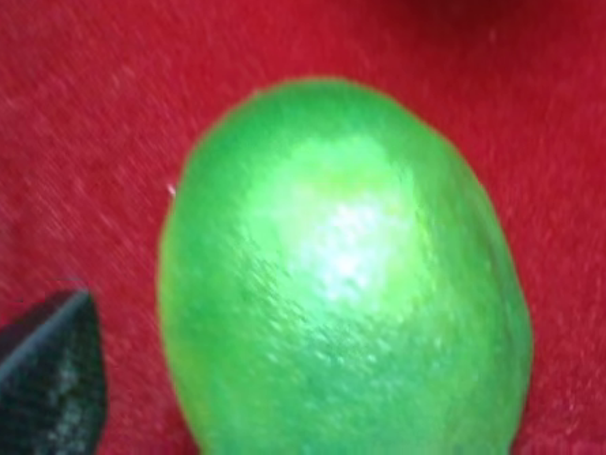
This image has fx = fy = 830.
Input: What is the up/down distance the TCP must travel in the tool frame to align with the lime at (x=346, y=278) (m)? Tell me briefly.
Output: A correction of 0.005 meters up.
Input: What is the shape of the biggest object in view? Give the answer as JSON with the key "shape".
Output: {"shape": "oval"}
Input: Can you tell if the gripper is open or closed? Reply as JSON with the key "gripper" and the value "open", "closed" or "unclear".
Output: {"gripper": "unclear"}
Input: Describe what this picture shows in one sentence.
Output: A shiny green fruit that looks like a lime sits on a red cloth-like surface, with part of a dark object at the left edge.
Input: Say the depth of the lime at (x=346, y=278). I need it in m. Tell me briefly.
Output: 0.125 meters.
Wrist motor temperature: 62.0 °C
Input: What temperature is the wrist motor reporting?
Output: The wrist motor is reporting 62.0 °C.
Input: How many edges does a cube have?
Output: A cube has 12 edges.
